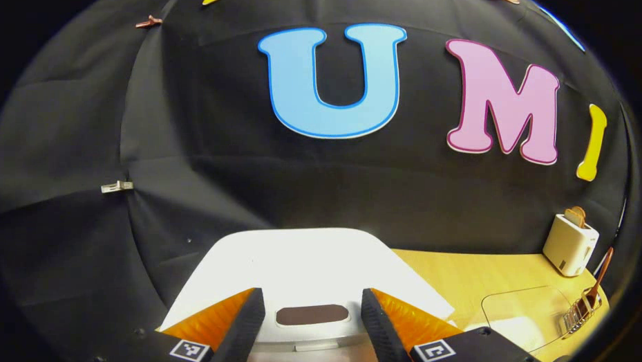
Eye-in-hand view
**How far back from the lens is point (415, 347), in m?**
Point (415, 347) sits about 0.061 m away.

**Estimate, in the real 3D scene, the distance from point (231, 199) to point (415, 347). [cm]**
69.2 cm or so.

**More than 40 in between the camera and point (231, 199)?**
No

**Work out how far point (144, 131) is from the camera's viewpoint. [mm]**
It's about 539 mm away.

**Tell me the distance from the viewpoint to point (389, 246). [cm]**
About 59.1 cm from the camera.

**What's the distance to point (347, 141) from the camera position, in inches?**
Depth: 19.3 in.

